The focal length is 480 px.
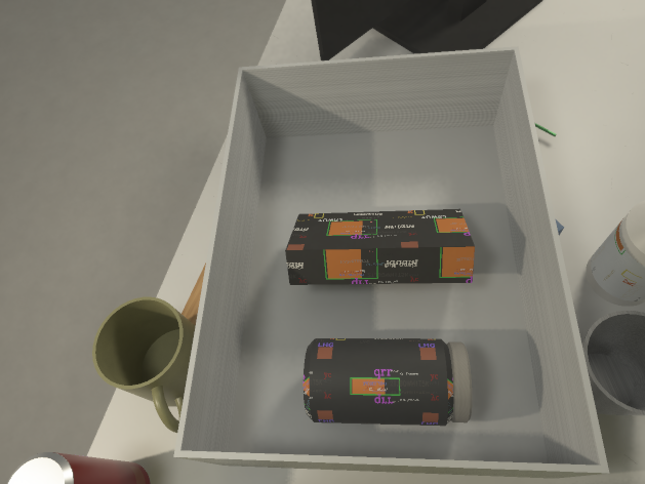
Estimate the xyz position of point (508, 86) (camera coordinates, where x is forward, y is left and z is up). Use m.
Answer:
(0.524, -0.203, 0.170)

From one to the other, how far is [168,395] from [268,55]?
503mm

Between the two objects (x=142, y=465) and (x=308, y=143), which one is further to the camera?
(x=308, y=143)

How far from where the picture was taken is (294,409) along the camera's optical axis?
470mm

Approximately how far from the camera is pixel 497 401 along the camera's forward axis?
450mm

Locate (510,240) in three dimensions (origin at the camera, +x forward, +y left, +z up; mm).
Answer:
(524, -205, 2)

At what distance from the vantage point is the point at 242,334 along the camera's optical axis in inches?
20.13

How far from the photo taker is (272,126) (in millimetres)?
616

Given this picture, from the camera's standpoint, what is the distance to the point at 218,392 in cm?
43.6

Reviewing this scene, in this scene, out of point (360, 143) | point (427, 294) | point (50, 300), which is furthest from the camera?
point (50, 300)

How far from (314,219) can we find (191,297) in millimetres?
166

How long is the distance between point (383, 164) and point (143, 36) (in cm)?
200.3

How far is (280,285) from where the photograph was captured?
534 millimetres

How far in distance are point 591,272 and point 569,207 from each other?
86 millimetres

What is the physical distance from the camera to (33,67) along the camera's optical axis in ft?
7.139

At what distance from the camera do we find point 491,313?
49.0 centimetres

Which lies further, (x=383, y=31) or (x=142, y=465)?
(x=383, y=31)
